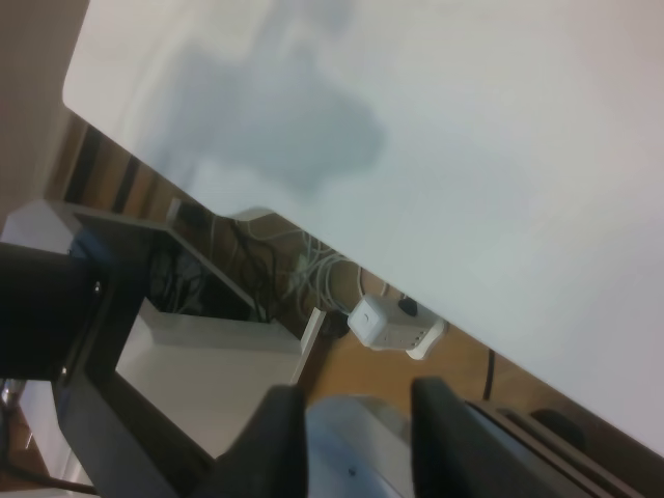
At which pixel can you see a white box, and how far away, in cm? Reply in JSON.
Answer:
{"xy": [388, 324], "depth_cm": 83.3}

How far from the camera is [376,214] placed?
337 millimetres

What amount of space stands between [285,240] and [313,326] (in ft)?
0.653

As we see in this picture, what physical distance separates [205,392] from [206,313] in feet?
0.741

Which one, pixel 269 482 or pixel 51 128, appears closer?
pixel 269 482

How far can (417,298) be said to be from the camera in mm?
309

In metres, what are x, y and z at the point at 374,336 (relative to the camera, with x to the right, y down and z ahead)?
(0.059, 0.113, 0.841)

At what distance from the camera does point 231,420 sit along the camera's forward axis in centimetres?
102.2

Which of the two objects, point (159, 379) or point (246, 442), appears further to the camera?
point (159, 379)

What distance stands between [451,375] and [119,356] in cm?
64.1

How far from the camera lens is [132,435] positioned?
34.0 centimetres

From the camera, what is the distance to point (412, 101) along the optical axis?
0.338m

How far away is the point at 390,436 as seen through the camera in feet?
1.312

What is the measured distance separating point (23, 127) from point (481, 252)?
5.442ft

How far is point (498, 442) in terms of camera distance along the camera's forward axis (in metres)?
0.091

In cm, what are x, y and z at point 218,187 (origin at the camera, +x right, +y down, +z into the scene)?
(-7.9, -4.7, 44.4)

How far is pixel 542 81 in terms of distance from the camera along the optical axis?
11.32 inches

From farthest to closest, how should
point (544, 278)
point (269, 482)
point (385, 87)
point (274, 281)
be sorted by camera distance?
point (274, 281) → point (385, 87) → point (544, 278) → point (269, 482)
